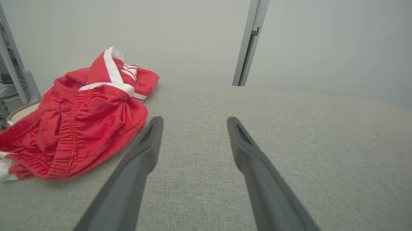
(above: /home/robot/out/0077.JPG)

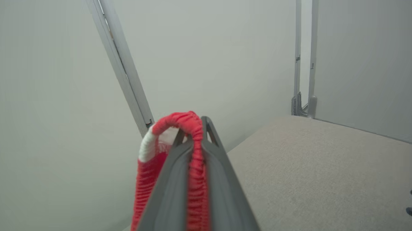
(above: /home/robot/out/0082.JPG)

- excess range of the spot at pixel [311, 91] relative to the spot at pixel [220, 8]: 43 centimetres
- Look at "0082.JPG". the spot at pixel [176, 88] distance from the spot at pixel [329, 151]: 56 centimetres
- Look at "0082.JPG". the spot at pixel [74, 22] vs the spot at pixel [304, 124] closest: The spot at pixel [74, 22]
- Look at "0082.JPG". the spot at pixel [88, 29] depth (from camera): 46 centimetres
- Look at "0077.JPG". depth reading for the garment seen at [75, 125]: 18 centimetres
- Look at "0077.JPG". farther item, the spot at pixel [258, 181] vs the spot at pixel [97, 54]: The spot at pixel [97, 54]
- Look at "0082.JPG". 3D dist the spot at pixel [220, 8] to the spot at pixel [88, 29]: 50 centimetres
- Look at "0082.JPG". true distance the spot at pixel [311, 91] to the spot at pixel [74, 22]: 126 centimetres
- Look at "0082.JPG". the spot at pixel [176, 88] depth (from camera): 66 centimetres
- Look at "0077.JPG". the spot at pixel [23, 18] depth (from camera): 59 centimetres
